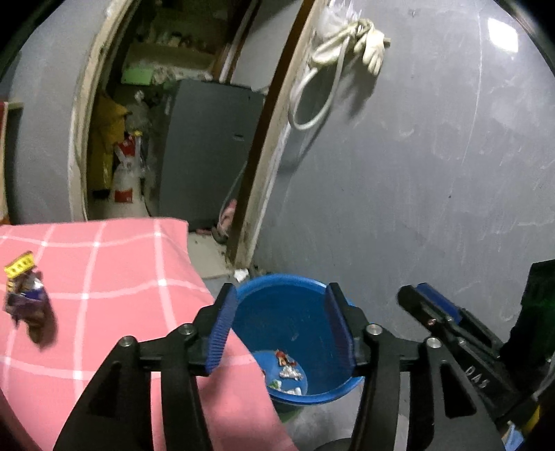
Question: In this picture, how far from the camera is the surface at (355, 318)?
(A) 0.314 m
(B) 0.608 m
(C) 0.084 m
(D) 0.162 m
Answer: C

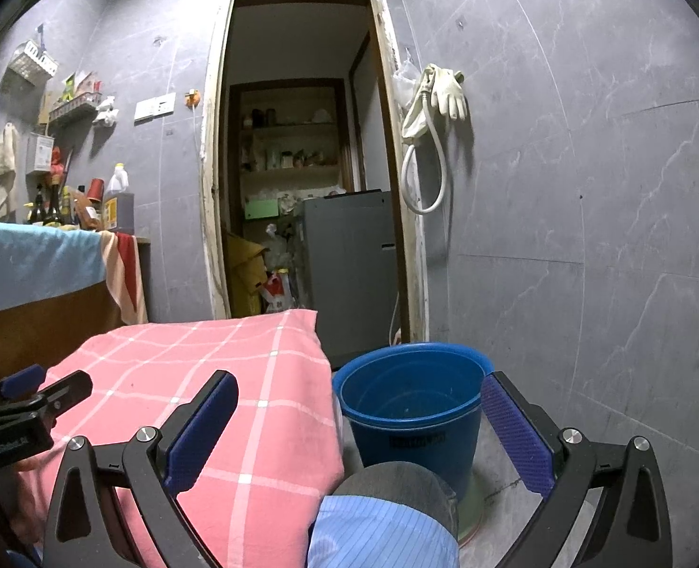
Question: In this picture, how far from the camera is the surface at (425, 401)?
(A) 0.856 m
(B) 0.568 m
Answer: B

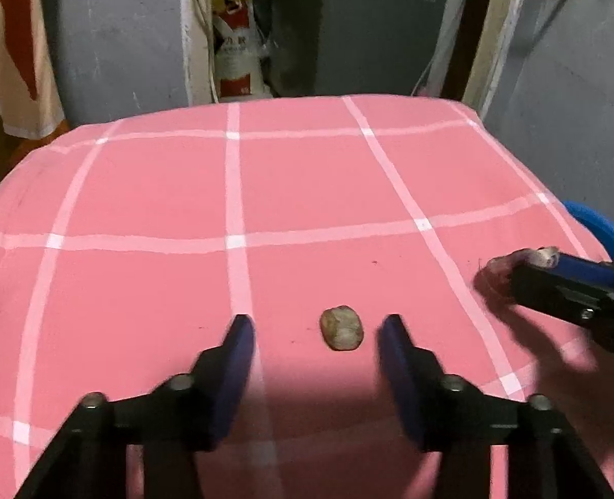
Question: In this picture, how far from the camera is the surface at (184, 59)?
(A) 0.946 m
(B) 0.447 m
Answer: B

